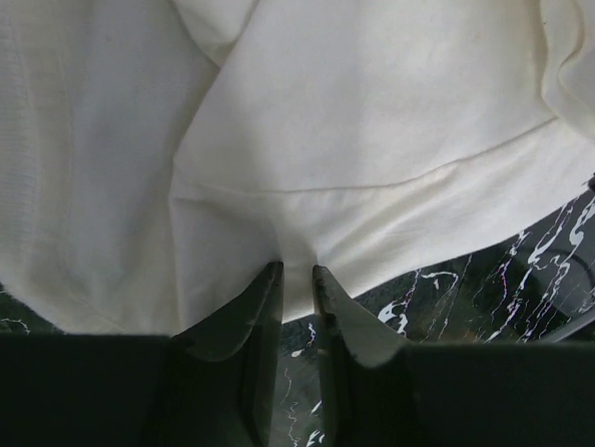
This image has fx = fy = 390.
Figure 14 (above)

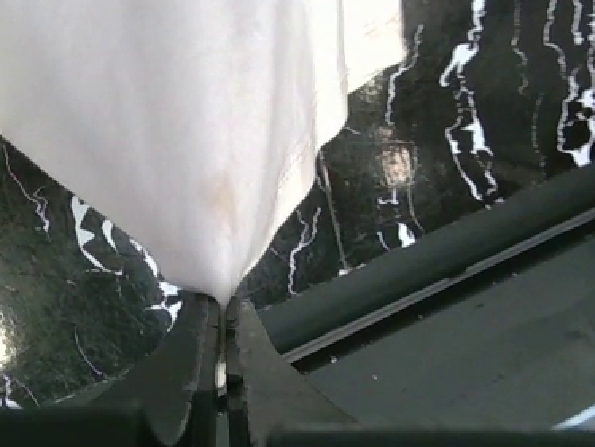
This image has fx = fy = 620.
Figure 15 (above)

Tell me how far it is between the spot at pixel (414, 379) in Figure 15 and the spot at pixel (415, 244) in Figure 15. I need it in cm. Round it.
8 centimeters
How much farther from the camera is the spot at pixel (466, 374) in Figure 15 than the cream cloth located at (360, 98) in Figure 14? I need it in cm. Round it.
24 centimeters
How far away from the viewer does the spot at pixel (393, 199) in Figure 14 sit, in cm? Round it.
13 centimeters
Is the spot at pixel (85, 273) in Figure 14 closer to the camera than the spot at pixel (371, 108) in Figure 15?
Yep
